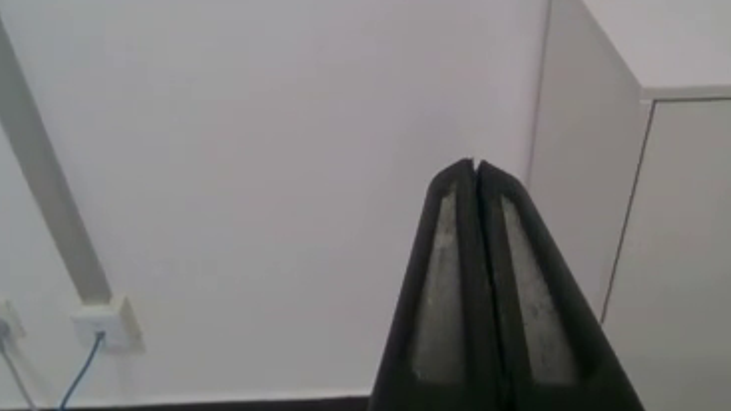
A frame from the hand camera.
Tell me: the spot at x=283, y=354 or the spot at x=393, y=54, which is nearer the camera? Answer: the spot at x=393, y=54
farther from camera: the spot at x=206, y=342 or the spot at x=6, y=28? Answer: the spot at x=206, y=342
The spot at x=708, y=328 and the spot at x=184, y=82: which is further from the camera? Answer: the spot at x=184, y=82
What distance separates the spot at x=708, y=328 from the spot at x=393, y=54? Answer: about 15.7 inches
What is the depth value of the spot at x=76, y=64? Answer: about 27.3 inches
